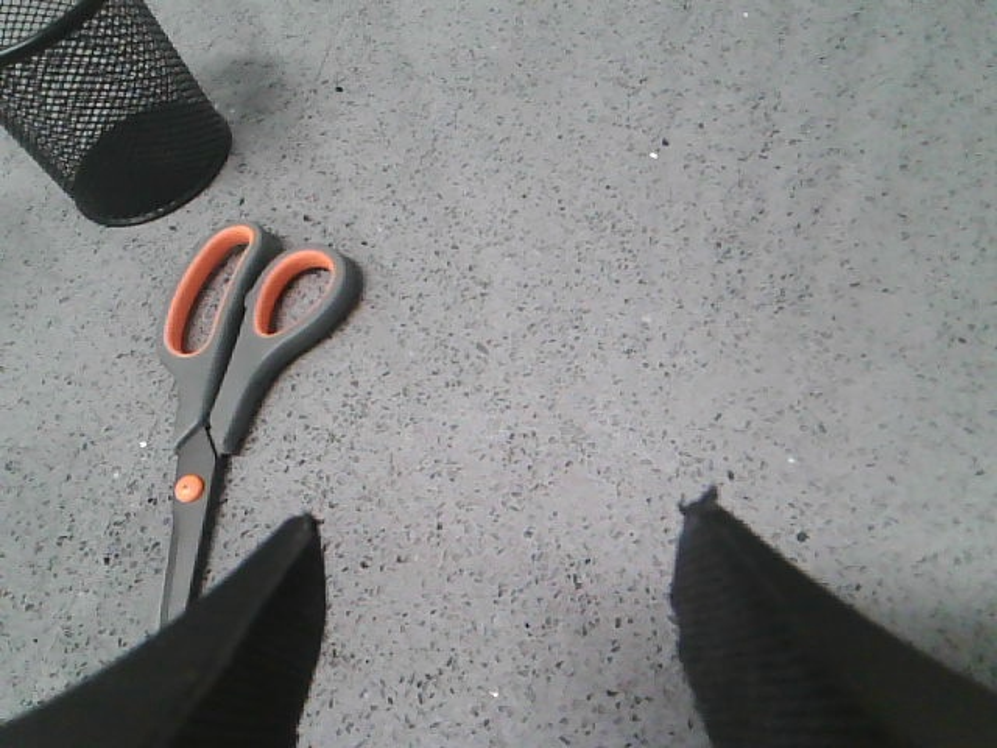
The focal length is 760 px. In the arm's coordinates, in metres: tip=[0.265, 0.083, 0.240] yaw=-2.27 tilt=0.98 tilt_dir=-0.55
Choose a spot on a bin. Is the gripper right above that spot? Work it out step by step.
Bin: at (109, 109)
Where the gripper would land: (610, 710)
Gap right in the image ≈ -0.182 m
Gap up in the image ≈ 0.241 m
Image right, in the arm's axes = (cos(yaw), sin(yaw)) = (cos(-2.27), sin(-2.27)) = (-0.644, -0.765)
Image up, in the arm's axes = (-sin(yaw), cos(yaw)) = (0.765, -0.644)
Move = gap right × image right + gap up × image up = -0.182 × (-0.644, -0.765) + 0.241 × (0.765, -0.644) = (0.302, -0.016) m
Target = tip + move = (0.265, 0.083) + (0.302, -0.016) = (0.567, 0.067) m
Length of the move = √(0.302² + (-0.016)²) = 0.302 m
Lined up (within 0.02 m)? 0.302 ≥ 0.02, so no
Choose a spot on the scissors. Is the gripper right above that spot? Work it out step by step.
Scissors: at (220, 391)
Where the gripper would land: (610, 710)
Gap right in the image ≈ -0.133 m
Gap up in the image ≈ 0.118 m
Image right, in the arm's axes = (cos(yaw), sin(yaw)) = (cos(-2.27), sin(-2.27)) = (-0.644, -0.765)
Image up, in the arm's axes = (-sin(yaw), cos(yaw)) = (0.765, -0.644)
Move = gap right × image right + gap up × image up = -0.133 × (-0.644, -0.765) + 0.118 × (0.765, -0.644) = (0.176, 0.026) m
Target = tip + move = (0.265, 0.083) + (0.176, 0.026) = (0.441, 0.109) m
Length of the move = √(0.176² + 0.026²) = 0.178 m
Lined up (within 0.02 m)? 0.178 ≥ 0.02, so no
